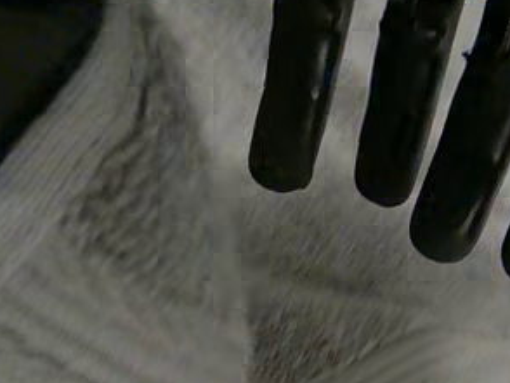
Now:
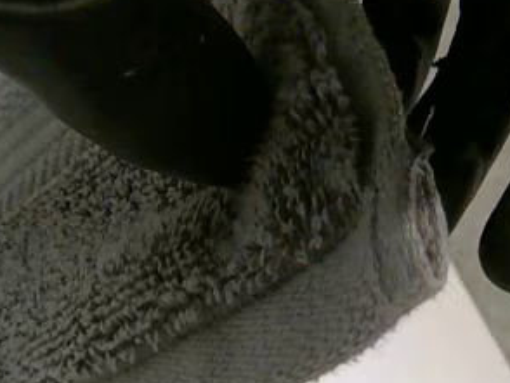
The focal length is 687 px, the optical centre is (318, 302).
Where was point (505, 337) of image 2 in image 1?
out of view
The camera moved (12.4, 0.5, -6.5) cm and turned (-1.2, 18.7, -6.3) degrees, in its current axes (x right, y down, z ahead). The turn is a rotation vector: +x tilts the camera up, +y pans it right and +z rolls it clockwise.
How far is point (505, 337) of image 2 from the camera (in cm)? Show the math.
Match in image 1: out of view, so can't triangulate
Depth by eye: about 74.3 cm
